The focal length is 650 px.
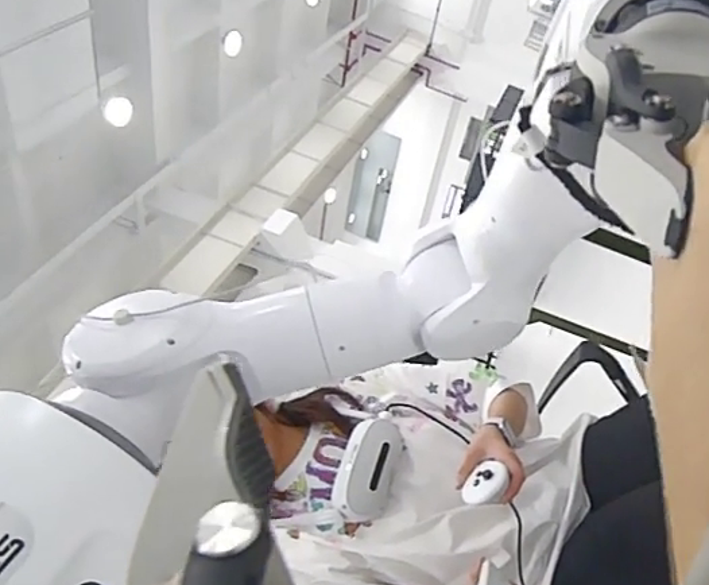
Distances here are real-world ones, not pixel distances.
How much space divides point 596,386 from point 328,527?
0.508 metres

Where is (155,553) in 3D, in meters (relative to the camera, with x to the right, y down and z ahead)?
(-0.027, 0.035, 0.092)

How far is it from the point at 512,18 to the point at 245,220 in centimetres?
306.0

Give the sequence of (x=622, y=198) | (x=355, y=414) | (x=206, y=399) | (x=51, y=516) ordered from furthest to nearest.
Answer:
(x=355, y=414) → (x=51, y=516) → (x=622, y=198) → (x=206, y=399)

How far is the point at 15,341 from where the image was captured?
5.062m

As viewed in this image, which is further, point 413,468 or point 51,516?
point 413,468

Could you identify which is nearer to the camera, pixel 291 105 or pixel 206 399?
pixel 206 399

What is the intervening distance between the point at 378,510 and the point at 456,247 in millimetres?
551

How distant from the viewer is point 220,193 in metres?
6.272

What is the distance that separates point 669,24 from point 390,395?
2.855 feet

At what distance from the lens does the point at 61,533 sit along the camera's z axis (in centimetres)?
39.3

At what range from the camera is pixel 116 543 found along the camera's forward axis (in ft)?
1.349

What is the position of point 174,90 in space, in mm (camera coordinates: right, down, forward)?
(-1377, -1604, 5681)

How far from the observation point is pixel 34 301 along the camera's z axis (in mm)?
5104

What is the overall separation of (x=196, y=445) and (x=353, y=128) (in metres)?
6.530

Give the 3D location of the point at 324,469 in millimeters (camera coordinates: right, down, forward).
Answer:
(-46, 261, 994)

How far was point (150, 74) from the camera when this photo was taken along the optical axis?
17.585 ft

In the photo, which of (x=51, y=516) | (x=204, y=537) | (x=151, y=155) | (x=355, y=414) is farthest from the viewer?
(x=151, y=155)

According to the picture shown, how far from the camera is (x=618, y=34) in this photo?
231mm

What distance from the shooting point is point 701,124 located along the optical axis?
182mm

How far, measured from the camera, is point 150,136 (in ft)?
18.520

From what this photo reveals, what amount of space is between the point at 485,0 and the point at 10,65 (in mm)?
3876
